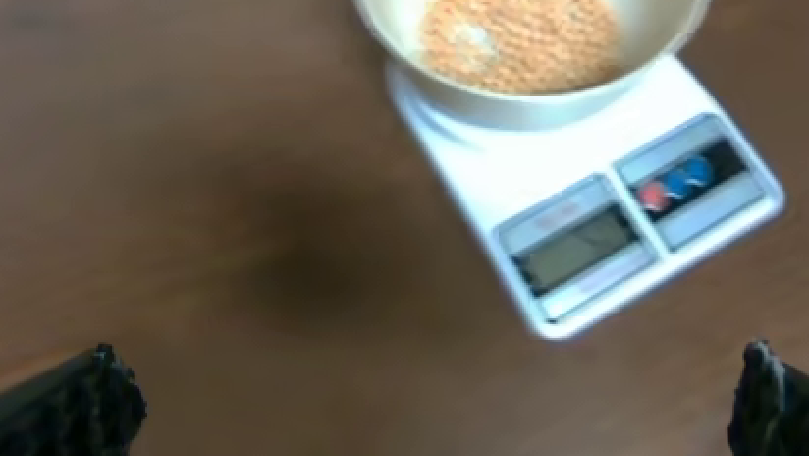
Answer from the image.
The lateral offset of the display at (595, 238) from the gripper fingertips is 8 cm to the right.
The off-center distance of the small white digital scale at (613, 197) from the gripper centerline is 9 cm to the right.
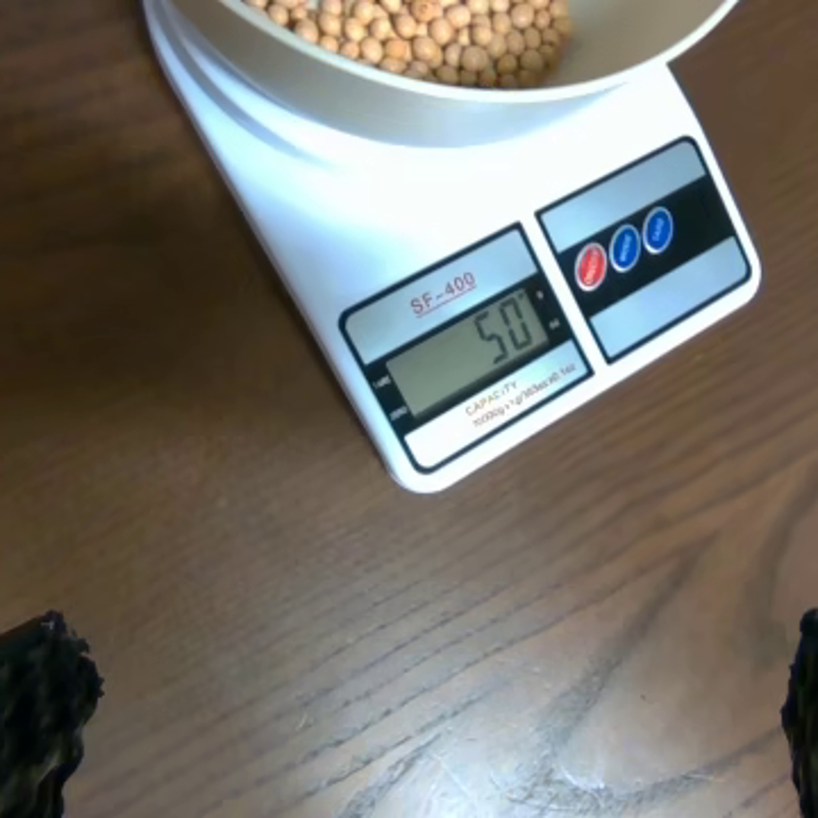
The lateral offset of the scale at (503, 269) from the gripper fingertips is 2 cm to the right.
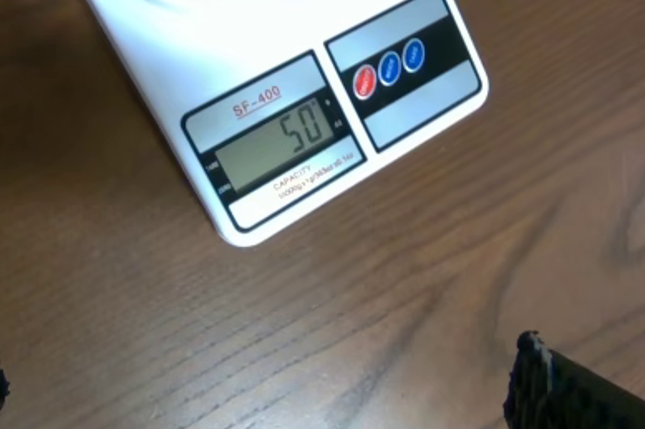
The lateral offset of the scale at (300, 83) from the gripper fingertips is 2 cm to the right.
